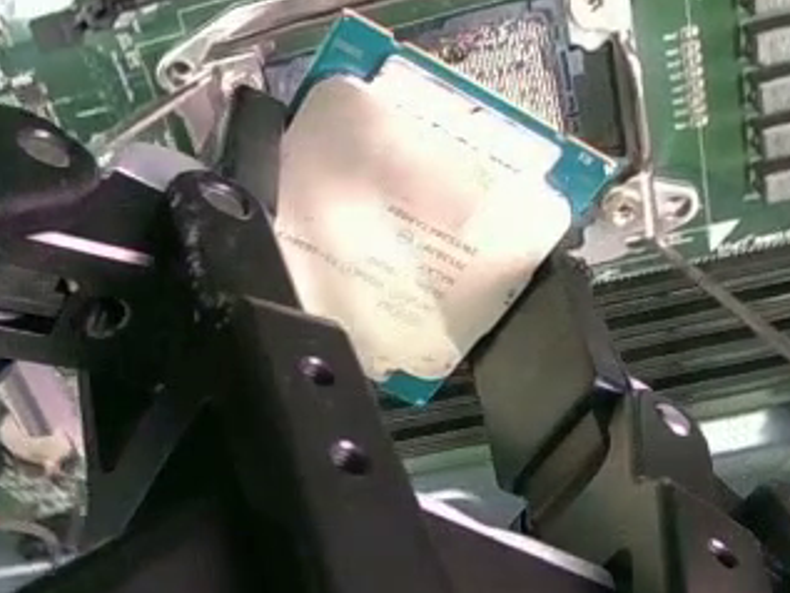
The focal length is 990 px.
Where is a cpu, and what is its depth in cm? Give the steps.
Position in the image: (422, 240)
Edges: (296, 93), (520, 295)
Apparent size = √((520 - 296)² + (295 - 93)²) = 302 px
Real size ≈ 4.6 cm
Distance = focal length × real size / apparent size = 990 × 4.6 / 302 = 15.1 cm
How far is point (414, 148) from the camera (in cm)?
14.2
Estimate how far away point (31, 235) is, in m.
0.102
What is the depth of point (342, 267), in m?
0.146
